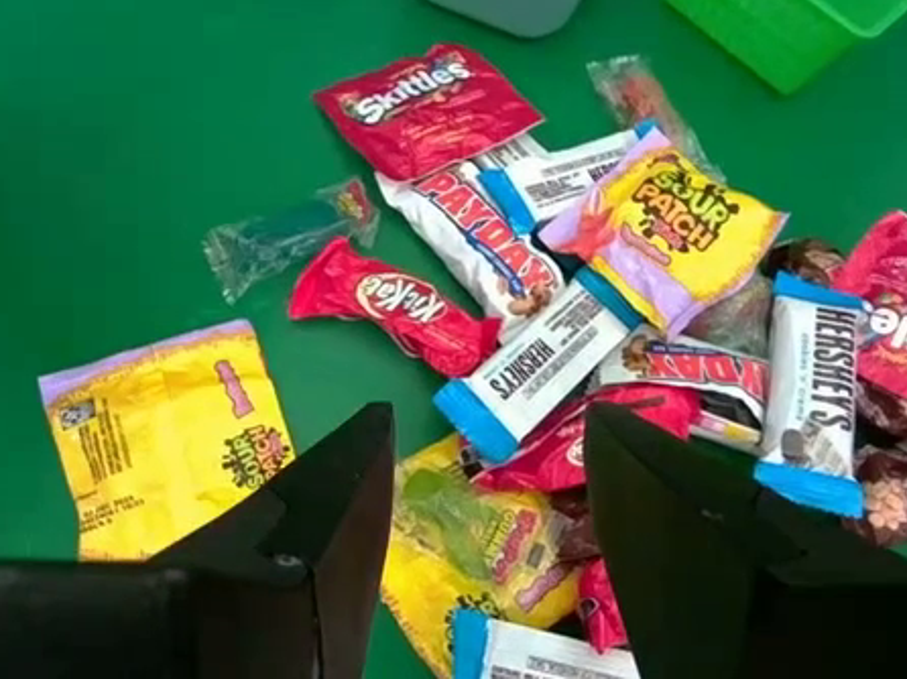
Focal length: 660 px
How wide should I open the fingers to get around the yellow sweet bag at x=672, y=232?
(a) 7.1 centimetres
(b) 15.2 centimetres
(a) 7.1 centimetres
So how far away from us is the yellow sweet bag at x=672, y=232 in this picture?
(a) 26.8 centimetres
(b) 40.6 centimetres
(a) 26.8 centimetres
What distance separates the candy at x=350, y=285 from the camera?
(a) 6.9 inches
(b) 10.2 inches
(b) 10.2 inches
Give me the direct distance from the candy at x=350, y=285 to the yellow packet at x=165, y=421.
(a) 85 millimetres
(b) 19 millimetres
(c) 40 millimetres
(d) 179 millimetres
(a) 85 millimetres
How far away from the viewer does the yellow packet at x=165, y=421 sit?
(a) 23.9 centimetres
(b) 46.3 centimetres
(a) 23.9 centimetres
